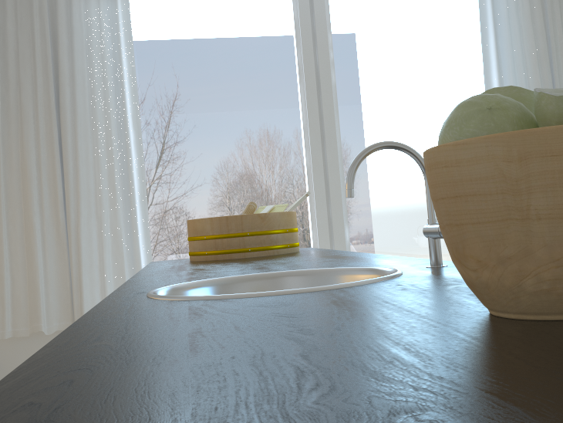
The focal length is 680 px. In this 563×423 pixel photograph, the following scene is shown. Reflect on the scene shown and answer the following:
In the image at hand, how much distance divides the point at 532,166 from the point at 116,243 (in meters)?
3.13

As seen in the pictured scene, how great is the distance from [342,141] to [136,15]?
1.31 metres

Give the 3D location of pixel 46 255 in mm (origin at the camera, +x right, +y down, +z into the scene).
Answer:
(-1153, 213, 3404)

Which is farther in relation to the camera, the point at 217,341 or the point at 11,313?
the point at 11,313

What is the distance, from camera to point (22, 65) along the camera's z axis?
344 centimetres

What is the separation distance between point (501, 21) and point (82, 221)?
100 inches

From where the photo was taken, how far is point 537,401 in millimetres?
304

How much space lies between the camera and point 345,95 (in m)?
3.83

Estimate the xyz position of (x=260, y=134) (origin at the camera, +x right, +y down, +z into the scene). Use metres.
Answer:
(-0.12, -0.42, 3.76)

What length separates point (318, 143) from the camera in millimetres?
3767

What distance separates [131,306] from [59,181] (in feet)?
8.83

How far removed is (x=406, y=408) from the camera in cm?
31

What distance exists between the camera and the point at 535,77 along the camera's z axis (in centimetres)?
380

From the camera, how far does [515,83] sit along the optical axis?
149 inches

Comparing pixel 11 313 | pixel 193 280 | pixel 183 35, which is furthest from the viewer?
pixel 183 35

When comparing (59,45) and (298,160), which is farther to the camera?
(298,160)

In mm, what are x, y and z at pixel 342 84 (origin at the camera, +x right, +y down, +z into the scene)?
(342, -718, 3830)

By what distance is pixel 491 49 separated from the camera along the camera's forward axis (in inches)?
150

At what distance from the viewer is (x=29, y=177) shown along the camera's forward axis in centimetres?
340

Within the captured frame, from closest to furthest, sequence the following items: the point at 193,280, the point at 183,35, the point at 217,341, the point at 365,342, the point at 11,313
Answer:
the point at 365,342
the point at 217,341
the point at 193,280
the point at 11,313
the point at 183,35

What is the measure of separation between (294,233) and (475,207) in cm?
178

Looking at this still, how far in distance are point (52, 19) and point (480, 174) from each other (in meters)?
3.41

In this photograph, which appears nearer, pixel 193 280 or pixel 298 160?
pixel 193 280
